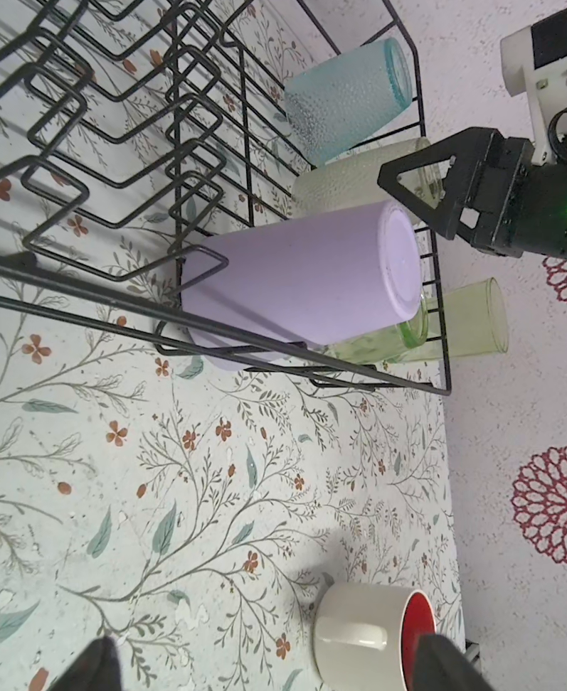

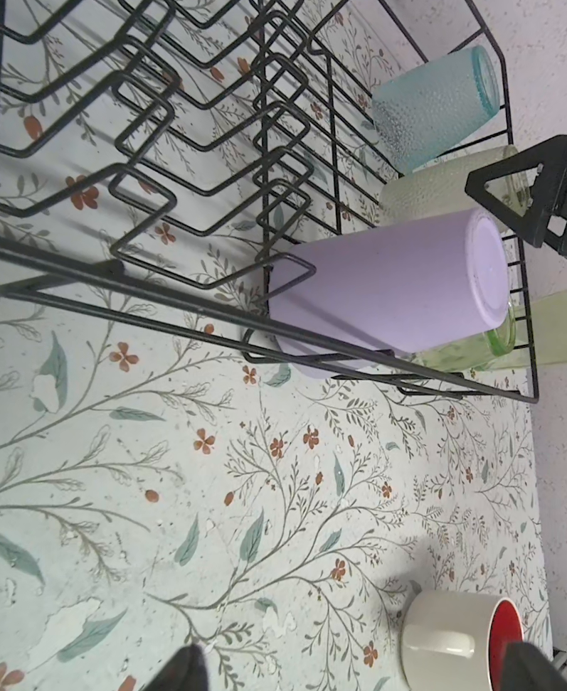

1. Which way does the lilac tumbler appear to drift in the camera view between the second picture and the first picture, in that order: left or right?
left
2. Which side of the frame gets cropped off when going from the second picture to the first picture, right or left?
left
